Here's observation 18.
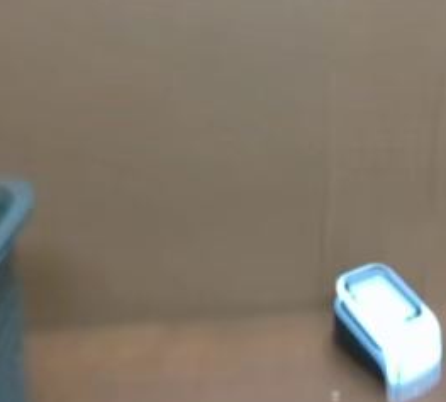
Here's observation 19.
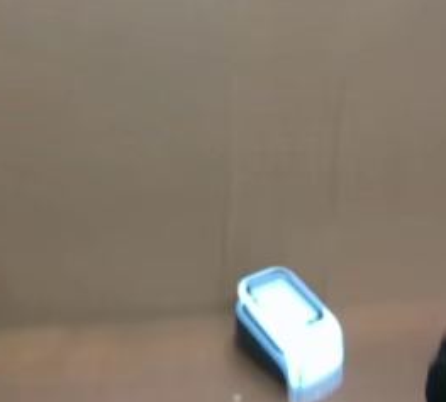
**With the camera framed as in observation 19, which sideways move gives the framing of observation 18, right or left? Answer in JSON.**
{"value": "left"}

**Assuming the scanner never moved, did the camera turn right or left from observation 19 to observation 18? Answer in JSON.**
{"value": "left"}

